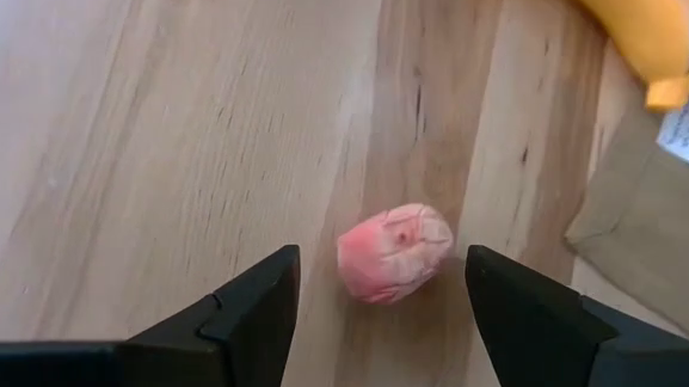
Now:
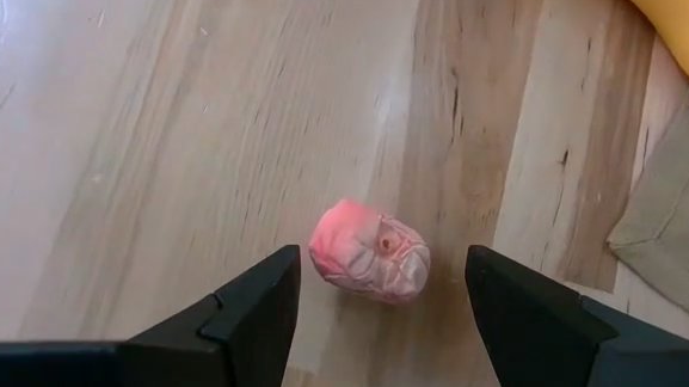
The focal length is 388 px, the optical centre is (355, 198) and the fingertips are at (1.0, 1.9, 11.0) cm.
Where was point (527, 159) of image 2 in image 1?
[488, 157]
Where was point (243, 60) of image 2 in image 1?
[204, 58]
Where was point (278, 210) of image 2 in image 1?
[242, 209]
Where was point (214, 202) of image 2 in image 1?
[176, 201]
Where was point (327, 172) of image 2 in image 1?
[291, 171]
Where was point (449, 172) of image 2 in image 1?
[412, 171]
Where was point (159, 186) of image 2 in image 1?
[118, 188]
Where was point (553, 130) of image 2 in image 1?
[513, 129]
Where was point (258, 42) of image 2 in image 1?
[220, 40]
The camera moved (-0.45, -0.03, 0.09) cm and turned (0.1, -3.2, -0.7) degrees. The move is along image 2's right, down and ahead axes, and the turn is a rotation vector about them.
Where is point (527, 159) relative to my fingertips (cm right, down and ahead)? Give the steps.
In image 1: (488, 157)
Lens distortion: small
With the camera's turn undone = (488, 157) rotated by (-0.1, 3.2, 0.7) degrees = (513, 159)
Disparity in x = 513 − 527 = -14 px
Pixels from centre = 513 − 355 = 158 px
Depth = (focal length × move right − pixels from centre × move ahead) ÷ disparity = (388 × (-0.45) − 158 × 0.09) ÷ (-14) = (-174.6 − 14.22) ÷ (-14) = -188.82 ÷ (-14) = 13.5 cm
Right of the camera = (x − centre x) × depth ÷ focal length = (527 − 355) × 13.5 ÷ 388 = 6.0 cm
Down from the camera = (y − centre y) × depth ÷ focal length = (159 − 198) × 13.5 ÷ 388 = -1.4 cm
Offset = (right, down, depth) − fingertips = (6.0, -1.4, 13.5) − (1.0, 1.9, 11.0) = (5.0, -3.3, 2.5) cm
Between the fingers? no
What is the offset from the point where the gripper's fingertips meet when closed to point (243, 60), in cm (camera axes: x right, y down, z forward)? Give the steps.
In image 1: (204, 58)
Lens distortion: small
With the camera's turn undone = (204, 58) rotated by (-0.1, 3.2, 0.7) degrees = (230, 60)
Disparity in x = 230 − 243 = -13 px
Pixels from centre = 230 − 355 = -125 px
Depth = (focal length × move right − pixels from centre × move ahead) ÷ disparity = (388 × (-0.45) − (-125) × 0.09) ÷ (-13) = (-174.6 − (-11.25)) ÷ (-13) = -163.35 ÷ (-13) = 12.6 cm
Right of the camera = (x − centre x) × depth ÷ focal length = (243 − 355) × 12.6 ÷ 388 = -3.6 cm
Down from the camera = (y − centre y) × depth ÷ focal length = (60 − 198) × 12.6 ÷ 388 = -4.5 cm
Offset = (right, down, depth) − fingertips = (-3.6, -4.5, 12.6) − (1.0, 1.9, 11.0) = (-4.6, -6.4, 1.6) cm
Between the fingers? no
